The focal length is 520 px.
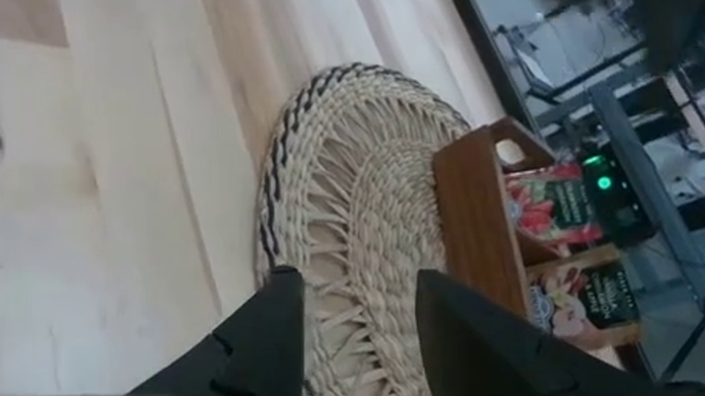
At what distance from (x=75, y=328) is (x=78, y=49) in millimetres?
125

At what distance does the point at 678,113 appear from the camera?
271.7cm

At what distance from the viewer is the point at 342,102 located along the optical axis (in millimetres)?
353

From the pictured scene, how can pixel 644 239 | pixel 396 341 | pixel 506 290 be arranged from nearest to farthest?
pixel 396 341 → pixel 506 290 → pixel 644 239

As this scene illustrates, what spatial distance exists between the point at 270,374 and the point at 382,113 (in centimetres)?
33.6

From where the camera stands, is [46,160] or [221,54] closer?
[46,160]

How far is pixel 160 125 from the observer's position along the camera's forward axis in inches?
9.39

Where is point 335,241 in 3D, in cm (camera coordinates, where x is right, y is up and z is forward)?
(-1.0, -2.4, 28.9)

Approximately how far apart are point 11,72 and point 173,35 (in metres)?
0.092

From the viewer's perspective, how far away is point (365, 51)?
0.418m

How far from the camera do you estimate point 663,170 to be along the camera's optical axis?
2.900 meters

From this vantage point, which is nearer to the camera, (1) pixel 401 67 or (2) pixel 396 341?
(2) pixel 396 341

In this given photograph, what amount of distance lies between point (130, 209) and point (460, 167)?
0.248 meters

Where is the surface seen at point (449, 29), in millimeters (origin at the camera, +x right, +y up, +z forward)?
(107, 189, 587)

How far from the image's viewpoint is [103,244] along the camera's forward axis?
194 mm

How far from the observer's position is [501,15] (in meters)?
3.530

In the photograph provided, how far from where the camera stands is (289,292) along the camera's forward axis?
93 millimetres

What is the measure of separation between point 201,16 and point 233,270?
0.154 metres

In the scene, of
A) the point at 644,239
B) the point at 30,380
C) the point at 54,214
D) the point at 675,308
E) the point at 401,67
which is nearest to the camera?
the point at 30,380

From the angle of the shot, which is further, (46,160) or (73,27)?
(73,27)

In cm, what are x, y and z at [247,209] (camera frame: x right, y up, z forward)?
(-5.3, -0.6, 25.6)

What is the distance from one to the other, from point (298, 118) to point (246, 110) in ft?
0.118

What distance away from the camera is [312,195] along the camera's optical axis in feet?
0.953
